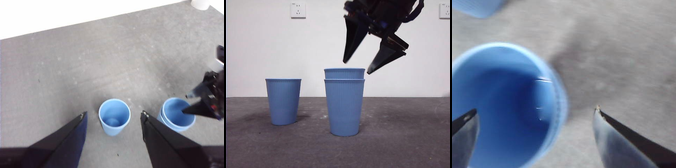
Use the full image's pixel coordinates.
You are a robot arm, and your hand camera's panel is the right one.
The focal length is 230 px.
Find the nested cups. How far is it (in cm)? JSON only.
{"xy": [495, 102], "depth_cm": 20.6}
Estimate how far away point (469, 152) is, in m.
0.116
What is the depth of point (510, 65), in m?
0.189
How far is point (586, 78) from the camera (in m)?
0.252
